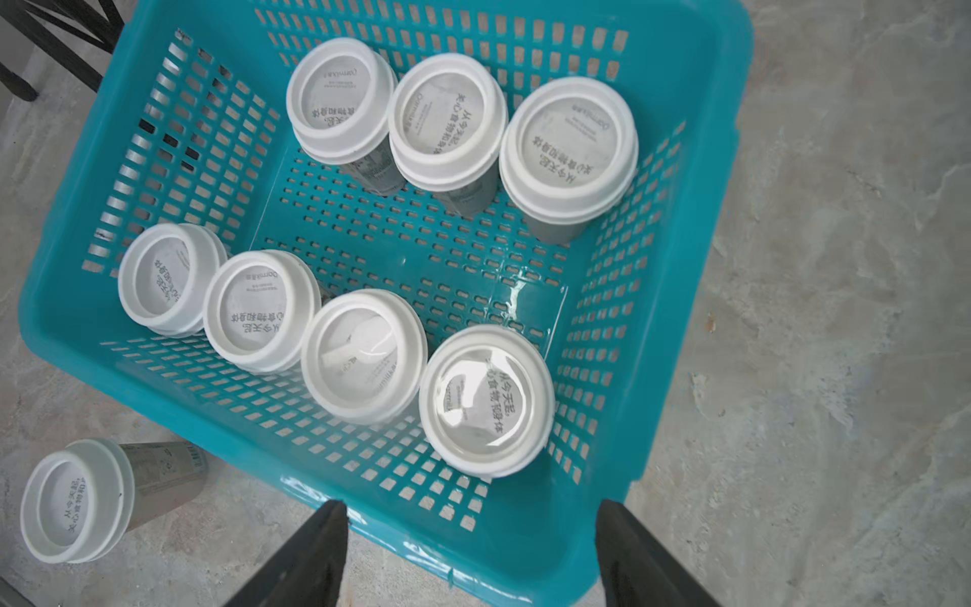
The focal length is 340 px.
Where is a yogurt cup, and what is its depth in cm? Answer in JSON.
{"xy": [568, 159], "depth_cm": 19.2}
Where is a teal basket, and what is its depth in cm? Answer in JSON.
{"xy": [187, 150], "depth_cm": 26.1}
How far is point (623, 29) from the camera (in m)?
0.168
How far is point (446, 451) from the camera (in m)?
0.171
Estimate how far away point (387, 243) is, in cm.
28.2
